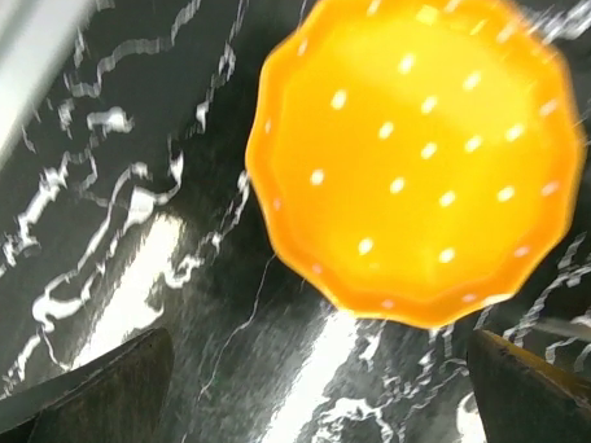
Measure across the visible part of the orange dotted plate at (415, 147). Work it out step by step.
Real size ≈ 19.4 cm
Edges: (255, 117), (579, 179)
Size in pixels = √((579 - 255)² + (179 - 117)²) = 330 px
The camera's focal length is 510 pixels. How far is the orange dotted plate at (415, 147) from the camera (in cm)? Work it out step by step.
Depth = focal length · real size / size in pixels = 510 · 19.4 / 330 = 30.0 cm
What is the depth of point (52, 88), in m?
0.271
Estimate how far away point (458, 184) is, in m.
0.304
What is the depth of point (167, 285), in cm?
28.9
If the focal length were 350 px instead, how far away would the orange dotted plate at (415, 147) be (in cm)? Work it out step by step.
Depth = focal length · real size / size in pixels = 350 · 19.4 / 330 = 20.6 cm
